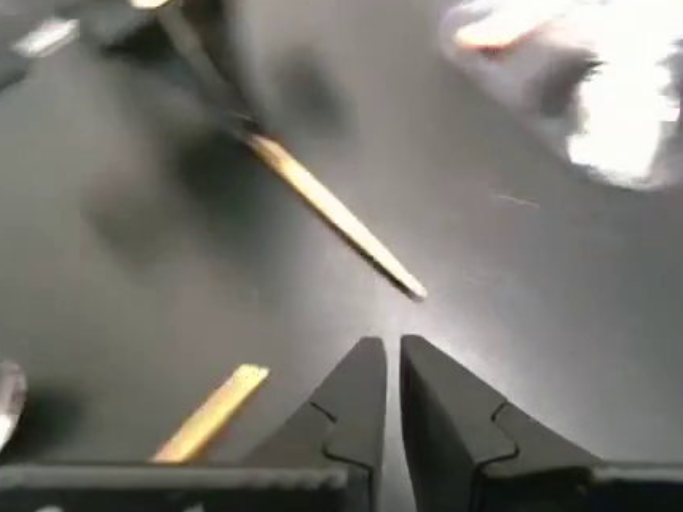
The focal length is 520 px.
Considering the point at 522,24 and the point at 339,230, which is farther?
the point at 522,24

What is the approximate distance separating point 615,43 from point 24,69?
281 mm

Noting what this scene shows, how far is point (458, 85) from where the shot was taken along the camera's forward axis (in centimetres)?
27.8

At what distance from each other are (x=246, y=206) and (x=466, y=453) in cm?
21.0

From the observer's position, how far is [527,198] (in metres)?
0.247

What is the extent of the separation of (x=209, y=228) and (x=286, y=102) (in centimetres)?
8.3

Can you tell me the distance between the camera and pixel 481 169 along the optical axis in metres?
0.255

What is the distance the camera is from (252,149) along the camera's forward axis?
270mm

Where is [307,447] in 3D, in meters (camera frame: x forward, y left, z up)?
(0.062, 0.004, -0.023)

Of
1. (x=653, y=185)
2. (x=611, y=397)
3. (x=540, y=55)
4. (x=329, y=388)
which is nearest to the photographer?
(x=329, y=388)

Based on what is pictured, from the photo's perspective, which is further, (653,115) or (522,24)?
(522,24)

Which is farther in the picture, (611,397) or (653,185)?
(653,185)

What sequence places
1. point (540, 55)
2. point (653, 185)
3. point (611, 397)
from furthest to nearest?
point (540, 55), point (653, 185), point (611, 397)

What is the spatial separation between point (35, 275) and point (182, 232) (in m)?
0.073

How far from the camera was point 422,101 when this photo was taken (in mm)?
276

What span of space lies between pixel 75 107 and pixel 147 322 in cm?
14.1

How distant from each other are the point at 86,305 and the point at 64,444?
6.2cm

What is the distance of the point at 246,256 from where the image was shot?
245 mm

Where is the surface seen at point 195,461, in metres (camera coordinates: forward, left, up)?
(0.206, 0.059, -0.083)

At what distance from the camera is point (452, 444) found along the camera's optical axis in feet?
0.219

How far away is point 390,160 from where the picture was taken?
10.28 inches

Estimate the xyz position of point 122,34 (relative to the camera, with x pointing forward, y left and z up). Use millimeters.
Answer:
(217, 91, 92)

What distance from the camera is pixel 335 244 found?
0.244 meters
